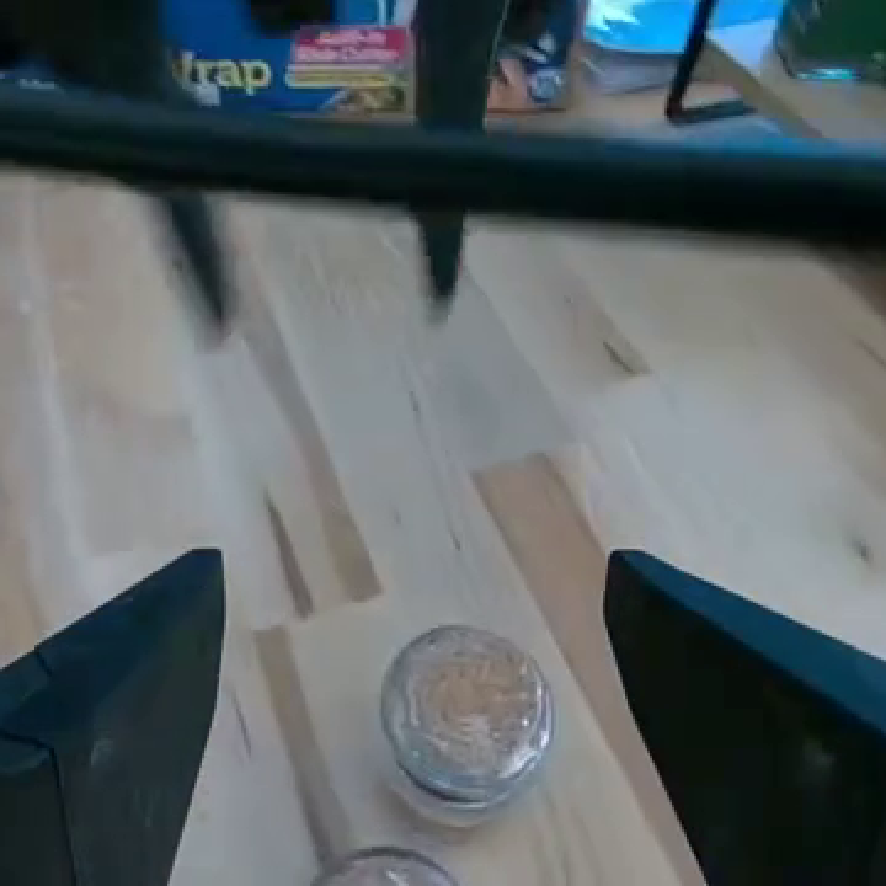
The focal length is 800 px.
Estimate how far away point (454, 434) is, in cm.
29.1
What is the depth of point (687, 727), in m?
0.09
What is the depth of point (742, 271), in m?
0.34
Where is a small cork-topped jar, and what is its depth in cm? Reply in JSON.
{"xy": [463, 700], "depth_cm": 22.0}
